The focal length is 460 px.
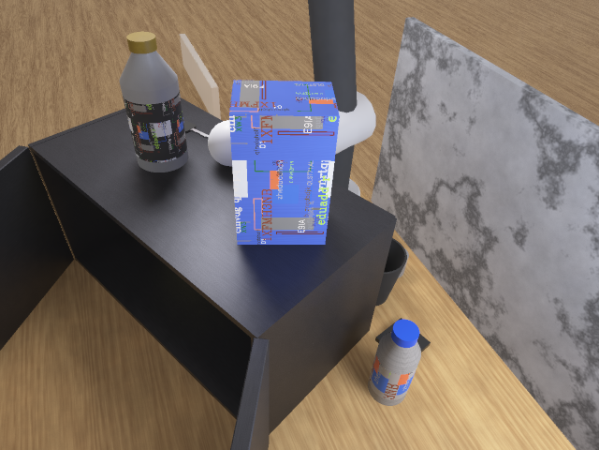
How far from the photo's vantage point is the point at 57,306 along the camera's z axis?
68.3 centimetres

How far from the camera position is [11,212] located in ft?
1.962

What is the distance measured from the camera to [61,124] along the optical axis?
93.03 inches

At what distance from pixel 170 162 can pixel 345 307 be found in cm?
27.9

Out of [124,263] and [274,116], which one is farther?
[124,263]

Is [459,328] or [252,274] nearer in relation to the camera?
[252,274]

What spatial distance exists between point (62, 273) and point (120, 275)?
0.093 m

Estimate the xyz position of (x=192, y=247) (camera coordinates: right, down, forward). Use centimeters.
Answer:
(-11.2, 2.4, 48.2)

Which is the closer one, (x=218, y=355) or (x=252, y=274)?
(x=252, y=274)

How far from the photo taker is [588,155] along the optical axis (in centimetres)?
69.0

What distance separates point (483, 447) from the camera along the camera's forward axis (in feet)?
1.827

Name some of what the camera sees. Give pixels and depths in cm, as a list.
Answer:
- box (283,159): 41.8 cm
- bottle (395,364): 53.1 cm

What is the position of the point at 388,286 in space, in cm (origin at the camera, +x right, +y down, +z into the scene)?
(13.1, 9.0, 67.4)

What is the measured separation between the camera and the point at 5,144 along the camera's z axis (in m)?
2.202

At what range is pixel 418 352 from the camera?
0.539 meters

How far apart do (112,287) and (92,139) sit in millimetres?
225

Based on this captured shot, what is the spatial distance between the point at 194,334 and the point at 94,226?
10.10 inches

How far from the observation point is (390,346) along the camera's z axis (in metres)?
0.533
